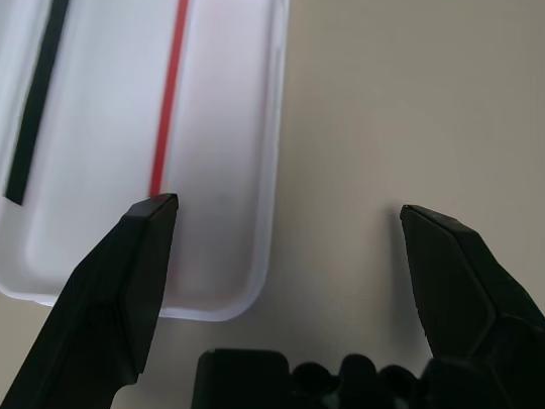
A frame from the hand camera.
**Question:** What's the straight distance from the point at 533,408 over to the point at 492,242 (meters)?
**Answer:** Somewhere around 0.065 metres.

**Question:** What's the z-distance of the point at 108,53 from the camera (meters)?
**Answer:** Looks like 0.145 metres.

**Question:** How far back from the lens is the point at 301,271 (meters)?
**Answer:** About 0.124 metres.

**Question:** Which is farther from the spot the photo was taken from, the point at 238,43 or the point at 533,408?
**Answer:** I'd go with the point at 238,43.

